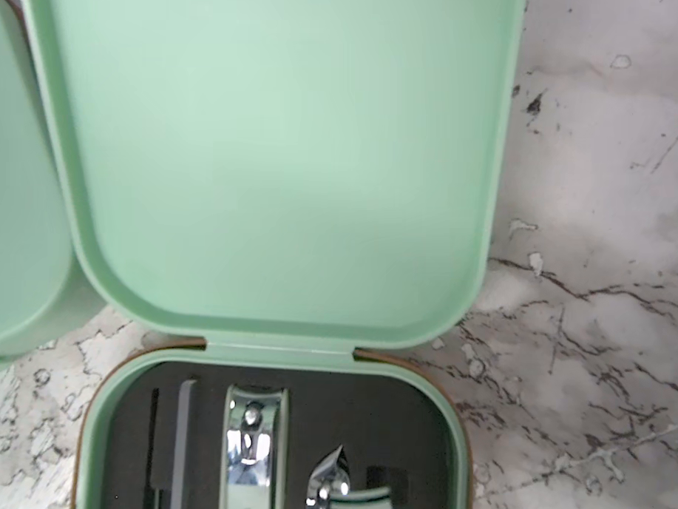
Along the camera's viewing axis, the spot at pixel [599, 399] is 15.0 cm out.
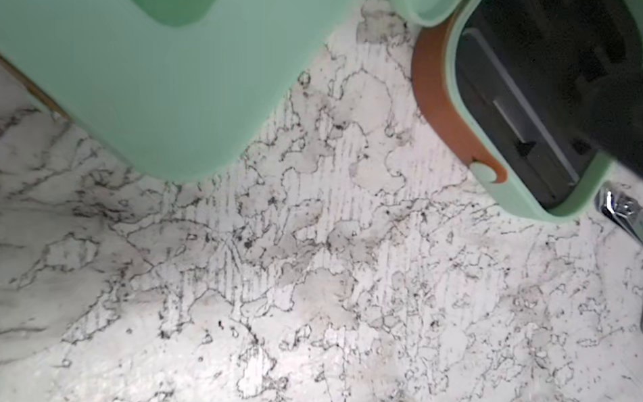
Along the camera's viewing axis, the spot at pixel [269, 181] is 16.7 cm out.
